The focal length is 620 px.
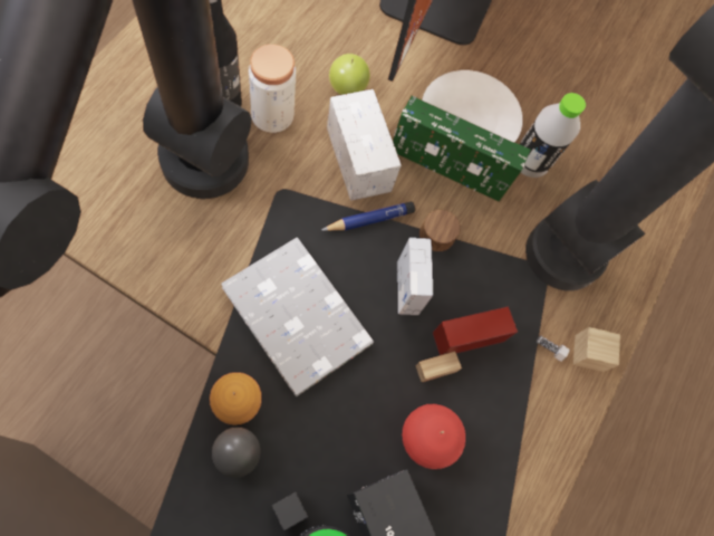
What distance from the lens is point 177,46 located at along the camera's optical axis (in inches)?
24.41

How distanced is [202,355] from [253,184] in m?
0.925

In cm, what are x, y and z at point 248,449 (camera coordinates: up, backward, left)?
(-20.8, -71.1, 12.5)

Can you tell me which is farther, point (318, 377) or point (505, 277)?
point (505, 277)

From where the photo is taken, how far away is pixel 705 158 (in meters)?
0.537

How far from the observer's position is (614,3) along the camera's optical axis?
3.634 ft

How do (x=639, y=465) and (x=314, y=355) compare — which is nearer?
(x=314, y=355)

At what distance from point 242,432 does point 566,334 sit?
0.457 metres

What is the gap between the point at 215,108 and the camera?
2.454 ft

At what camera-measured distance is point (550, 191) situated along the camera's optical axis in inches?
37.49

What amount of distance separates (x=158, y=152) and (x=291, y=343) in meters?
0.326

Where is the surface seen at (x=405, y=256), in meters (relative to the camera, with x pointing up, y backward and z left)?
(0.015, -0.821, -0.063)

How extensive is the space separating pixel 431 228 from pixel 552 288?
7.67 inches

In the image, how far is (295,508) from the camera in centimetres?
71.5

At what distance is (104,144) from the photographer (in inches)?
35.01

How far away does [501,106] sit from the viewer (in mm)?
988
